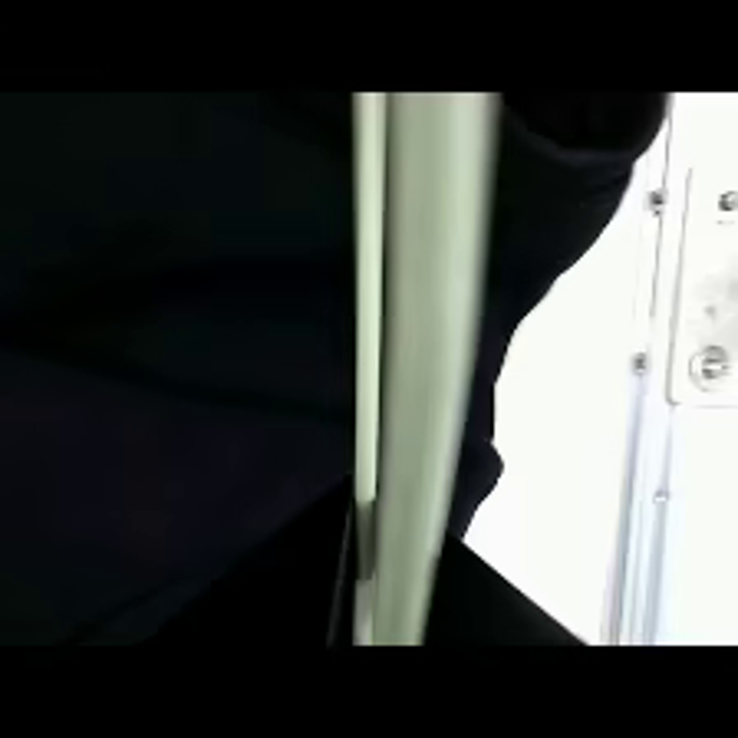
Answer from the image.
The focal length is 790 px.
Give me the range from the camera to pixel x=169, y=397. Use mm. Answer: roughly 252 mm
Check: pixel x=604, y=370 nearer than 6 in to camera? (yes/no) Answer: no
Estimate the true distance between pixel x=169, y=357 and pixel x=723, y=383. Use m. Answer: roughly 0.244 m
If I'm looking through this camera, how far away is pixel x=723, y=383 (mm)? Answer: roughly 350 mm
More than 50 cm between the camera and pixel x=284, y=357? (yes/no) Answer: no
